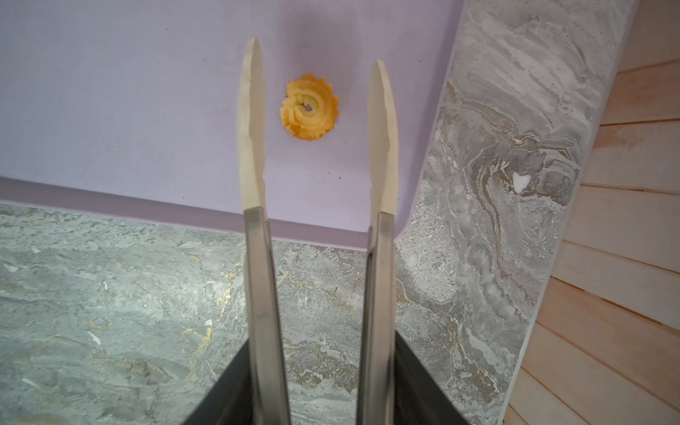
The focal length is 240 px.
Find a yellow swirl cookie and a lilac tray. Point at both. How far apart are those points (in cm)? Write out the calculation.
Yellow swirl cookie: at (310, 112), depth ≈ 16.2 cm
Lilac tray: at (119, 75), depth ≈ 14.6 cm
Difference in the image plane ≈ 11.8 cm
Depth difference = 16.2 - 14.6 = 1.6 cm
Distance = sqrt(difference in the image plane^2 + depth difference^2) = sqrt(11.8^2 + 1.6^2) = 11.9 cm
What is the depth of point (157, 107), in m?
0.154
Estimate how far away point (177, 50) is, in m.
0.149
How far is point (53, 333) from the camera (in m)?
0.171
